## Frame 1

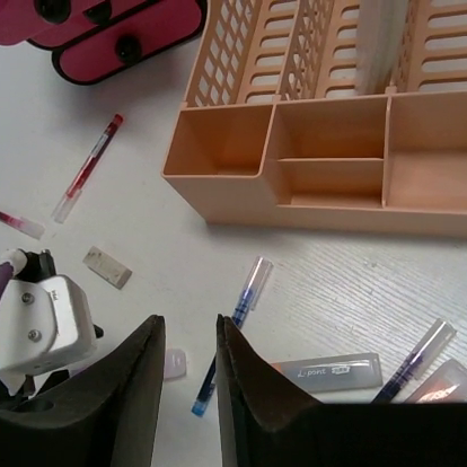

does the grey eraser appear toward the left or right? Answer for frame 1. Left
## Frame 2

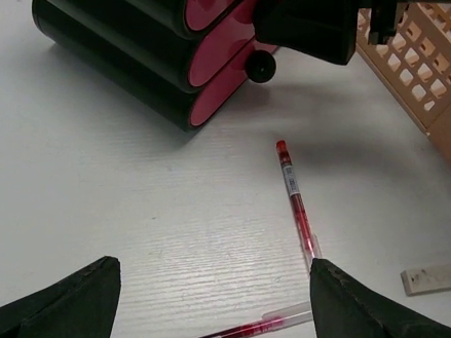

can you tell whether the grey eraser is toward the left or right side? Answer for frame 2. Right
